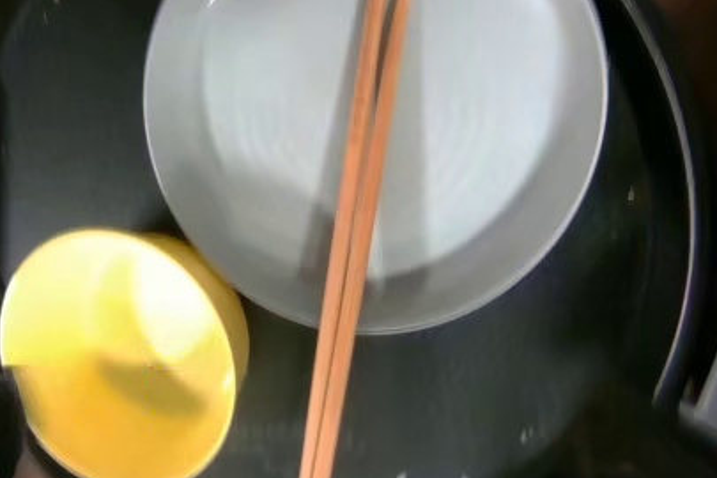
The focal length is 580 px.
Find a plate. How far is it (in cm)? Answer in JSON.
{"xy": [252, 48], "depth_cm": 26.0}
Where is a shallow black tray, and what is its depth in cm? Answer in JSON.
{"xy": [468, 390], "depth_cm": 25.3}
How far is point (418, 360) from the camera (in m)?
0.258
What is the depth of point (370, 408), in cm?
26.8
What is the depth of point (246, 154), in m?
0.267
